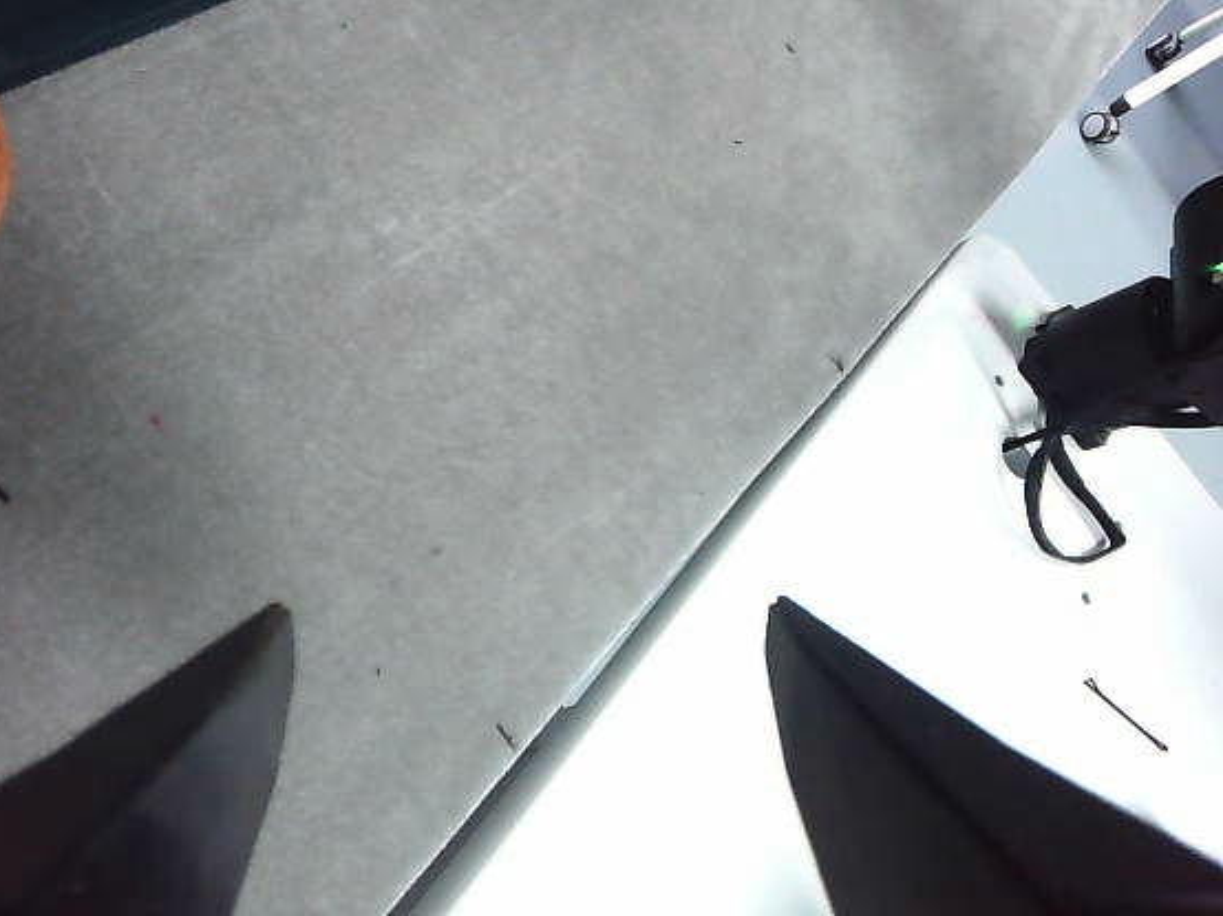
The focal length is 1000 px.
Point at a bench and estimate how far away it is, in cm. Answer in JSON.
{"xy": [473, 343], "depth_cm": 34.5}
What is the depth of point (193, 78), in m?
0.32
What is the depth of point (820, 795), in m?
0.10
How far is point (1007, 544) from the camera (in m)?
0.45
